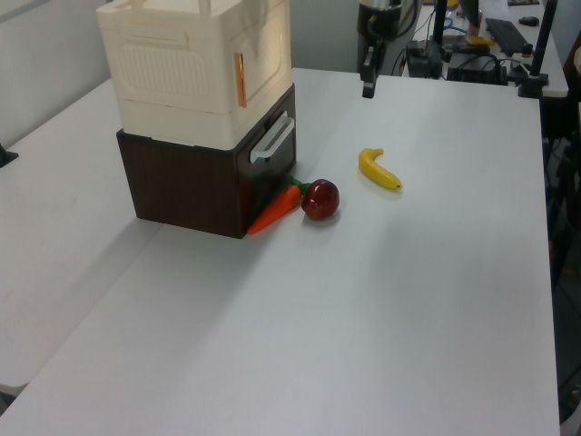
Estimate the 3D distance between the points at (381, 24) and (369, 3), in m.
0.042
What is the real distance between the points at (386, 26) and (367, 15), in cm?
3.9
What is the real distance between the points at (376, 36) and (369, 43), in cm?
1.8
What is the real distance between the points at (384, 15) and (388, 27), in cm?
2.3
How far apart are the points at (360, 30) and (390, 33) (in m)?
0.054
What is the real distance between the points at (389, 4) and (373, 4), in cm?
2.8
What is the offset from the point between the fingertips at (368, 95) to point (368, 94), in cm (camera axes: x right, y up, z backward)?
-0.2, -0.2, 1.7
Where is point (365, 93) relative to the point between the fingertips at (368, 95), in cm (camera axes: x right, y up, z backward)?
-0.8, 0.2, 1.7
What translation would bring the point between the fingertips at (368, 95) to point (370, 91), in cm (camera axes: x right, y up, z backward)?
0.2, 0.4, 2.4
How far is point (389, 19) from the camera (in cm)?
96.9
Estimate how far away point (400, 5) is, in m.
0.956
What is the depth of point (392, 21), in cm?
97.4
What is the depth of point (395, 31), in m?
0.992
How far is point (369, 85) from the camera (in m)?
1.075
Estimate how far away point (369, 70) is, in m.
1.007
